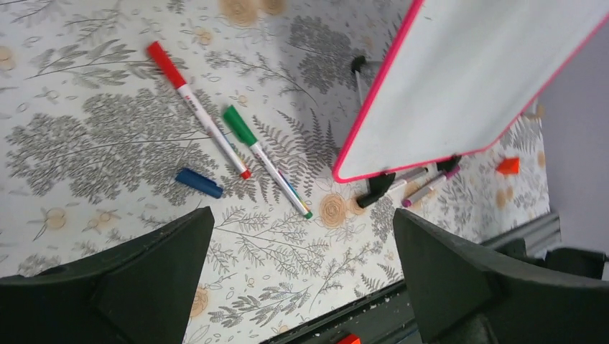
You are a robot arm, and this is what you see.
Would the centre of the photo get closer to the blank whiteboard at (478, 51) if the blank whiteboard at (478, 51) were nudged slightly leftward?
yes
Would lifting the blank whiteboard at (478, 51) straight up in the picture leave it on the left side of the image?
no
